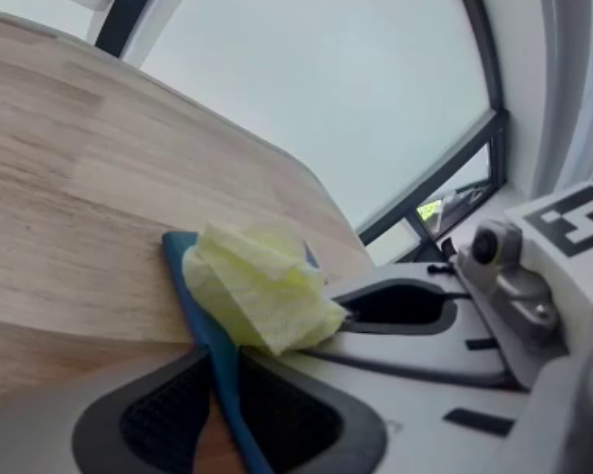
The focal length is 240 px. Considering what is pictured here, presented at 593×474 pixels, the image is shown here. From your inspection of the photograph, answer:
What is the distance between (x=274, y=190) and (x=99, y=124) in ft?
0.758

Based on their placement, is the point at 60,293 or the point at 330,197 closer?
the point at 60,293

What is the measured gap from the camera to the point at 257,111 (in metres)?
0.800

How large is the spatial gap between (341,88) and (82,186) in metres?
0.986

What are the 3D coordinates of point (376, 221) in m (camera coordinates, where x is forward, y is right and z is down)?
(1.599, 0.525, -0.100)

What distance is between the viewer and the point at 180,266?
4.48 inches

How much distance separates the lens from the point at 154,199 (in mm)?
140

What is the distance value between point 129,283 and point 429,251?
194.6 centimetres

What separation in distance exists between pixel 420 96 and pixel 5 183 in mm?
1371

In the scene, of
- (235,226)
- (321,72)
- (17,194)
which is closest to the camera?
(17,194)

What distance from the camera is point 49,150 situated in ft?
0.290

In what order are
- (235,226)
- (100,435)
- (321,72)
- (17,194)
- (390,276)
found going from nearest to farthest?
(100,435) → (17,194) → (390,276) → (235,226) → (321,72)

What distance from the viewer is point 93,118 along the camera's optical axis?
13.5cm

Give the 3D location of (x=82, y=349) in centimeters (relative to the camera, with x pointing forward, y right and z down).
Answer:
(6.1, -7.8, 4.6)

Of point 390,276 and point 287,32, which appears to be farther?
point 287,32

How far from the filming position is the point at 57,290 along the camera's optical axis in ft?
0.207

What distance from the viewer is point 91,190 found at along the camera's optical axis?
10.3cm

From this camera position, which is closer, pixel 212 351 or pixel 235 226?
pixel 212 351

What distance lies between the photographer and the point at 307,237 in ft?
0.996

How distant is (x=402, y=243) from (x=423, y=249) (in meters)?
0.168

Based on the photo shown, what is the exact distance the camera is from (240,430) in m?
0.088

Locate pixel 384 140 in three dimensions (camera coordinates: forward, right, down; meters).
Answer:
(1.149, 0.447, -0.466)

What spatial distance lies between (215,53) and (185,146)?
0.611m
